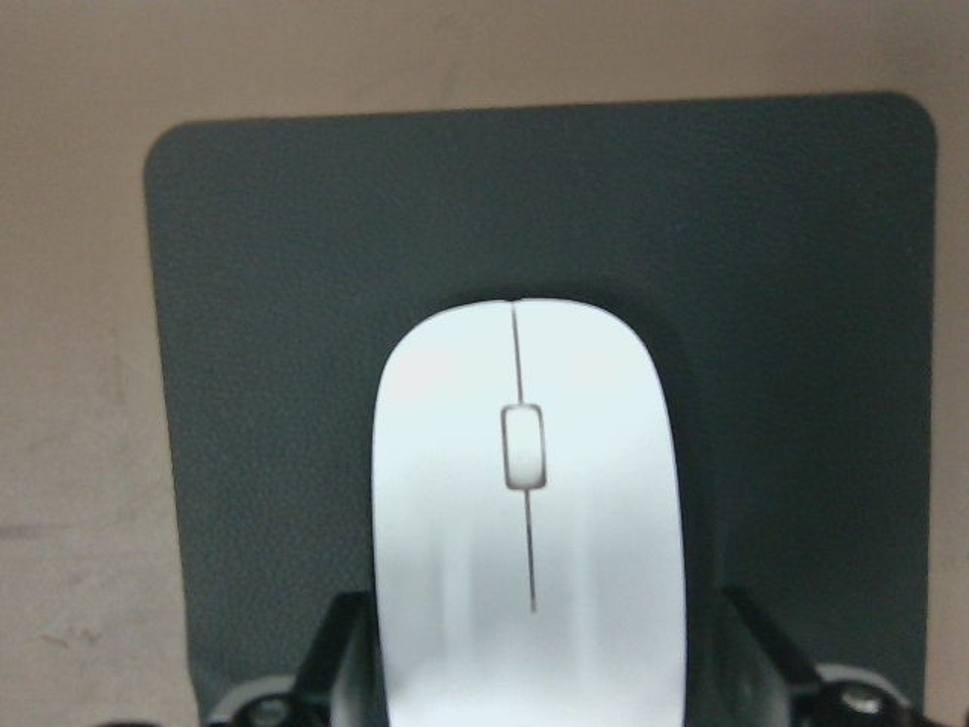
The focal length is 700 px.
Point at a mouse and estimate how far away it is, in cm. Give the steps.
Location: (530, 582)
Edges: (373, 512), (679, 512)
Apparent span = 679 - 373 = 306 px
Actual span ≈ 5.9 cm
Distance = focal length × actual span / apparent span = 700 × 5.9 / 306 = 13.5 cm
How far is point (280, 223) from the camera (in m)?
0.144
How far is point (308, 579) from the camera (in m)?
0.152
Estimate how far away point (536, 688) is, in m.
0.135
